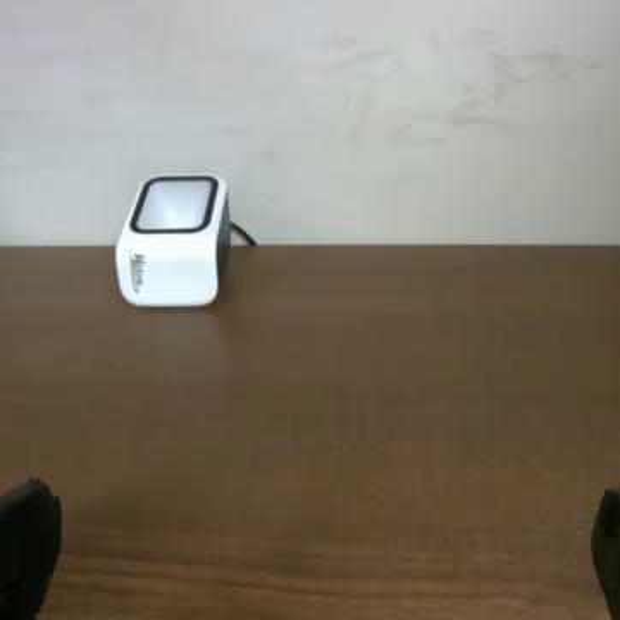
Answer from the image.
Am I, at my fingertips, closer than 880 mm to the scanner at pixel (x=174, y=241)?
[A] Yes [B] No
A
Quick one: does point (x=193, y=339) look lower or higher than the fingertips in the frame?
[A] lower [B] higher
B
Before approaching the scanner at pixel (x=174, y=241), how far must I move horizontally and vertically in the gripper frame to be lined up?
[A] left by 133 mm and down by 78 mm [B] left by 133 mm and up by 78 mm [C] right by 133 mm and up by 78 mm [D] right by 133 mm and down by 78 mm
A
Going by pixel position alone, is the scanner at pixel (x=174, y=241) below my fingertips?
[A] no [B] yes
A
